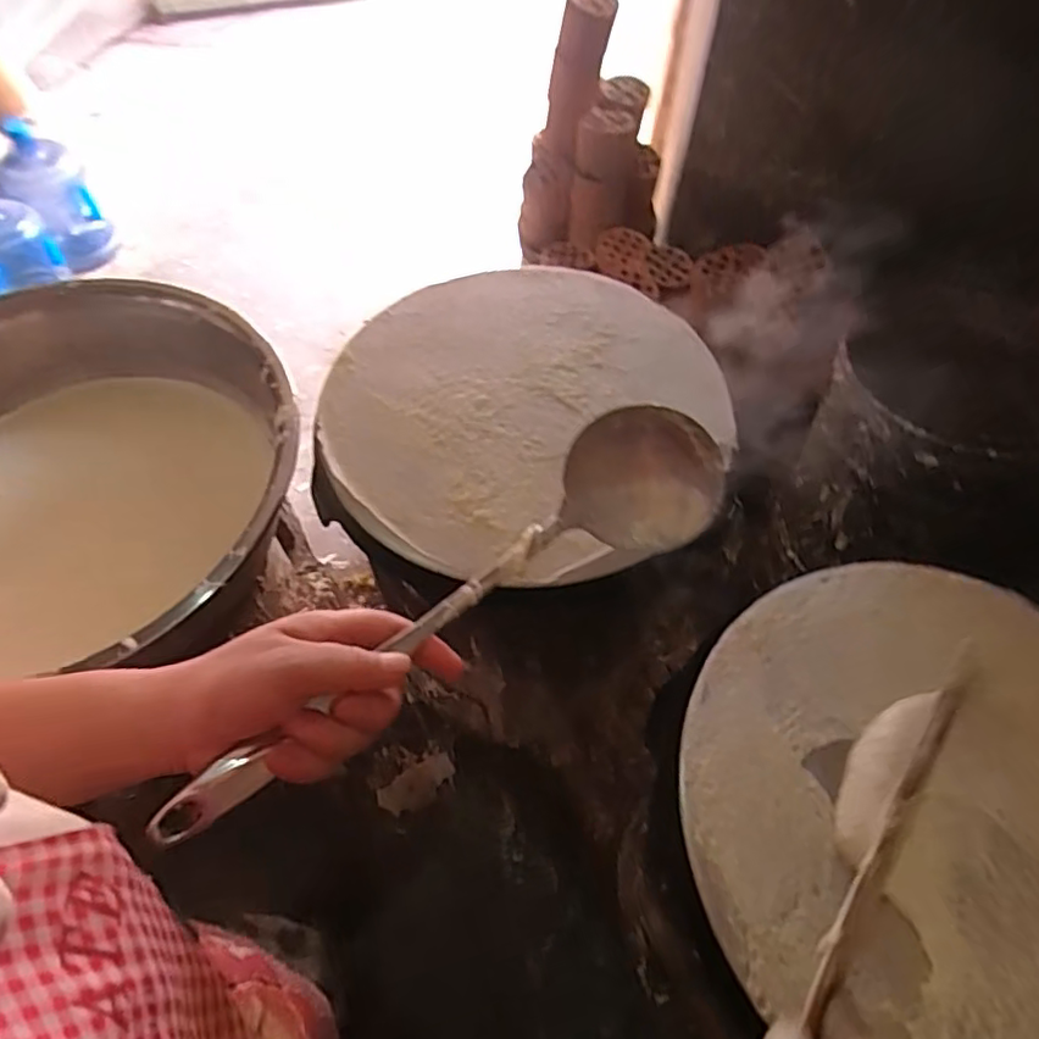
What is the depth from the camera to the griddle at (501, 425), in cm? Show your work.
Edges: (314, 427), (735, 427)
True size parallel to the image plane ≈ 39.6 cm
Size in the image = 735 - 314 = 421 px
Focal length ≈ 710 px
Distance from the camera = focal length × true size / size in the image = 710 × 39.6 / 421 = 66.8 cm
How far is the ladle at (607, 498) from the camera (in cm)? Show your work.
Edges: (147, 827), (724, 482)
True size parallel to the image plane ≈ 36.6 cm
Size in the image = √((724 - 147)² + (827 - 482)²) = 672 px
Distance from the camera = focal length × true size / size in the image = 710 × 36.6 / 672 = 38.7 cm
